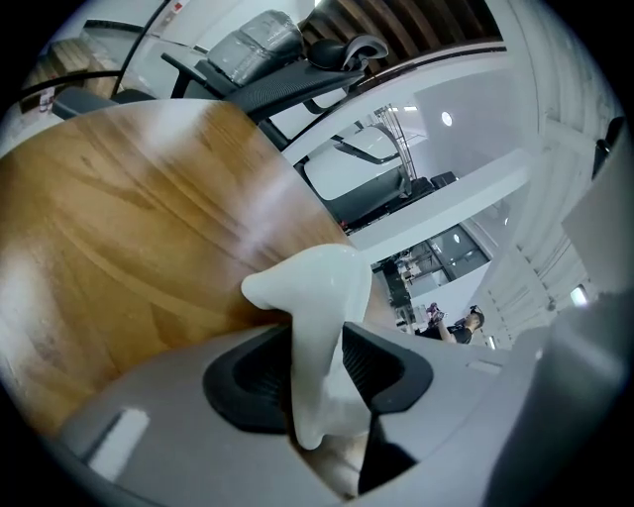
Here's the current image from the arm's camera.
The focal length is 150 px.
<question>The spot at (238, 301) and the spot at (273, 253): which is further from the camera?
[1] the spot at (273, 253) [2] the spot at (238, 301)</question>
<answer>[1] the spot at (273, 253)</answer>
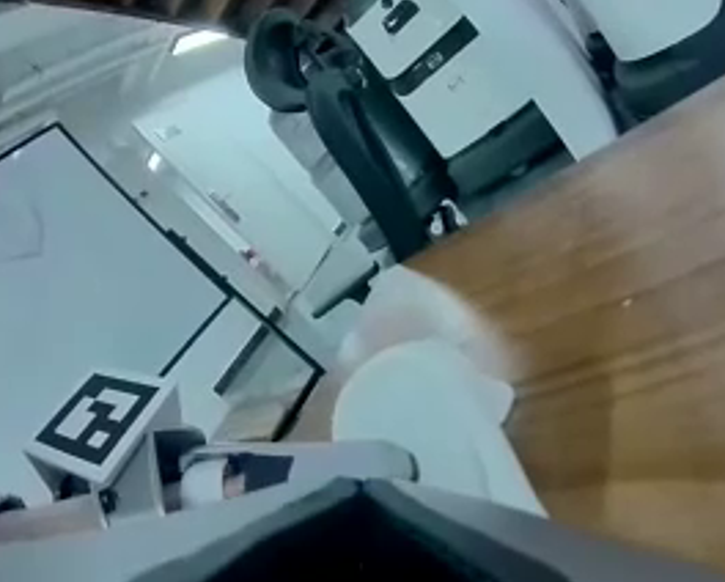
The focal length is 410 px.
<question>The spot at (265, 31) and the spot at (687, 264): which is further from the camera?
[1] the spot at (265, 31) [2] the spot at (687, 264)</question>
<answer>[1] the spot at (265, 31)</answer>
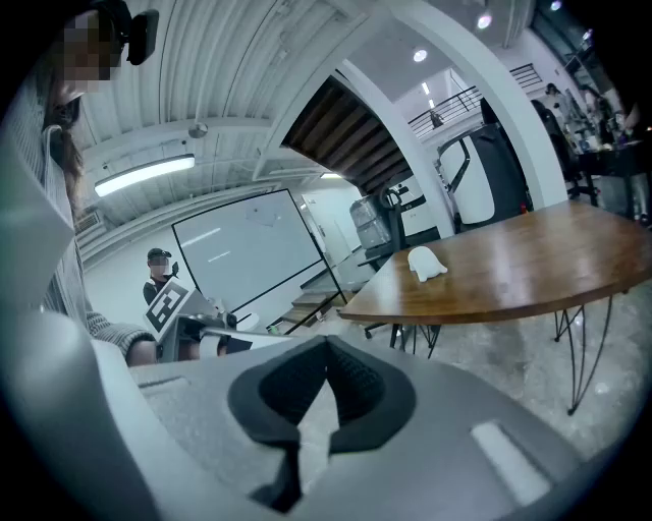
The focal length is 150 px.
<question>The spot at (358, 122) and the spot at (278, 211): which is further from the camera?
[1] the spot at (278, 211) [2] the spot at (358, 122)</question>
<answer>[2] the spot at (358, 122)</answer>
